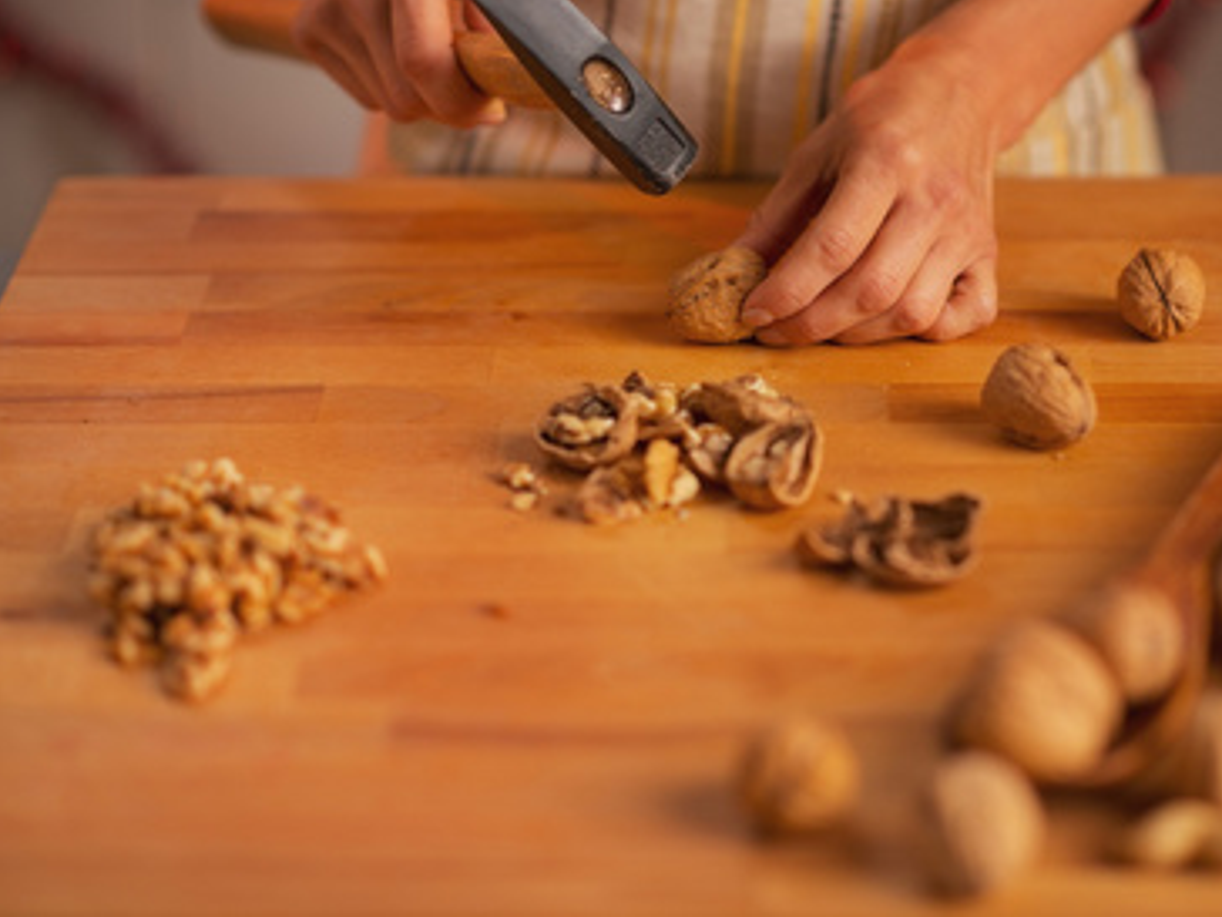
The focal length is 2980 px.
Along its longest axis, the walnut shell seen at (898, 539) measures 5.9 cm.
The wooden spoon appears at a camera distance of 99.4 cm.
